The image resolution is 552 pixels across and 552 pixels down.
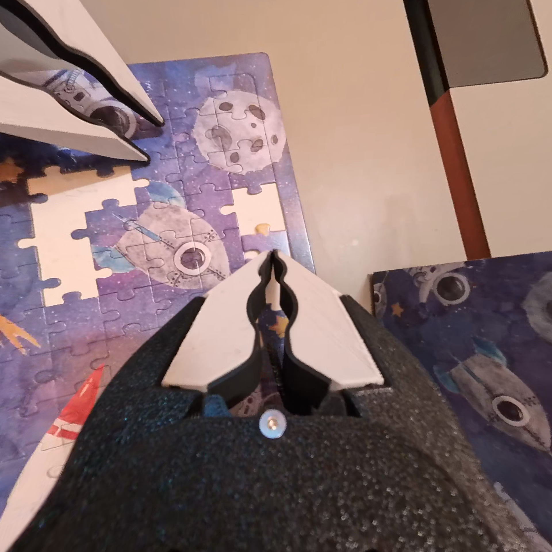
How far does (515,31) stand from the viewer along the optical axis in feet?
0.635

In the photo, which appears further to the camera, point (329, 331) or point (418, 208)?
point (418, 208)

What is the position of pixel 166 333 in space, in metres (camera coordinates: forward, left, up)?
(0.079, 0.037, -0.019)

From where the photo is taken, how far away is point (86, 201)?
0.487 feet

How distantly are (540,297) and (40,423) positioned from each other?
25.5 cm

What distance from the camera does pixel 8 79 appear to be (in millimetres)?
96

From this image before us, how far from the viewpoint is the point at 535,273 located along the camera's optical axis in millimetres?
89

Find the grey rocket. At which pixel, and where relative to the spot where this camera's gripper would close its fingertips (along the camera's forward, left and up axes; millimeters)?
[163,242], offset (-1, 73, 7)

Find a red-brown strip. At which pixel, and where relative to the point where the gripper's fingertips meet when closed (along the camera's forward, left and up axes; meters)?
(457,164), offset (0.028, -0.142, 0.072)

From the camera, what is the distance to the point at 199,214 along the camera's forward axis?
0.510 feet

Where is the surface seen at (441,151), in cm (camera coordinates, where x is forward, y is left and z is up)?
(18.1, -12.9, 9.8)

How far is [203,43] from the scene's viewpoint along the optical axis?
164 mm

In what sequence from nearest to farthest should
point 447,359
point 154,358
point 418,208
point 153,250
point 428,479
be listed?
point 428,479, point 154,358, point 447,359, point 153,250, point 418,208

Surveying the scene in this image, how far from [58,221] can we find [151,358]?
138 mm

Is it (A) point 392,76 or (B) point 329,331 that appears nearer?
(B) point 329,331

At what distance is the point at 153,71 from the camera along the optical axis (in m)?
0.159

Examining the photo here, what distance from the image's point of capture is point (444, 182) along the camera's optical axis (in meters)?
0.177

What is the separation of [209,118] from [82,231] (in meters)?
0.112

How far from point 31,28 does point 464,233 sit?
27.6 cm
